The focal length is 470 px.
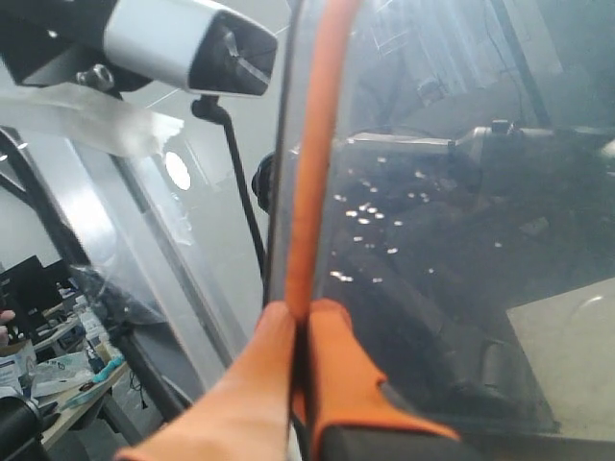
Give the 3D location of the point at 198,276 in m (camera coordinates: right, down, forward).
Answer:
(-0.040, 0.024, 0.174)

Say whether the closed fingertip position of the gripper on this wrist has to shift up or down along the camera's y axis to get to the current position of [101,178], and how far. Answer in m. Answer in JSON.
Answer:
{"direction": "up", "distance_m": 0.042}

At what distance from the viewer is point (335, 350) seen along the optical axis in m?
0.091

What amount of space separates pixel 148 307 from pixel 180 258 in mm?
24

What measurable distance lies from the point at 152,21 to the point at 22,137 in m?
0.061

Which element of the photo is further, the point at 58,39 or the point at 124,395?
the point at 124,395

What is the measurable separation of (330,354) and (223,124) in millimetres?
110

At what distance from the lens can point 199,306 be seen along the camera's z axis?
168 millimetres

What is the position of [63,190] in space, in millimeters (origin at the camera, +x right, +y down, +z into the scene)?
(-74, -6, 146)

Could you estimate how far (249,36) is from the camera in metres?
0.140

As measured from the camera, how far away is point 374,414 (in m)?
0.071

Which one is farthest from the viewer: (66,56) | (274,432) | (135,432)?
(135,432)

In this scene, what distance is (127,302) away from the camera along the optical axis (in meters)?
0.145

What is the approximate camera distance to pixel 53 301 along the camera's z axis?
2.646m

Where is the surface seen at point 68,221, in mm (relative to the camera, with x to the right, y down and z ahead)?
(-74, 3, 149)

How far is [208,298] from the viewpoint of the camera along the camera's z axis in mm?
173

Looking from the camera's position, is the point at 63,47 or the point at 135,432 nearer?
the point at 63,47

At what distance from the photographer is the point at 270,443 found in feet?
0.202

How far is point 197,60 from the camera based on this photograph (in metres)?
0.114

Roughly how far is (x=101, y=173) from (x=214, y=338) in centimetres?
6.8

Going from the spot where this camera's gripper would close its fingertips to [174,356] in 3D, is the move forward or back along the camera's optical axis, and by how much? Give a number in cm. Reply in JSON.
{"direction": "forward", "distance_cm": 2.8}

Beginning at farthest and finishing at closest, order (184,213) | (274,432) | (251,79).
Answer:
1. (184,213)
2. (251,79)
3. (274,432)

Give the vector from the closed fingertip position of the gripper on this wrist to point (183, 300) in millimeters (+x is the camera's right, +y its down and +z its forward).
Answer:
(-41, -2, 40)

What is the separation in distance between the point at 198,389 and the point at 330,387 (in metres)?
0.083

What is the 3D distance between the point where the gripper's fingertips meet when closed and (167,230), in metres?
0.072

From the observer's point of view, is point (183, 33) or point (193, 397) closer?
point (183, 33)

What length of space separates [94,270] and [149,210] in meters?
0.027
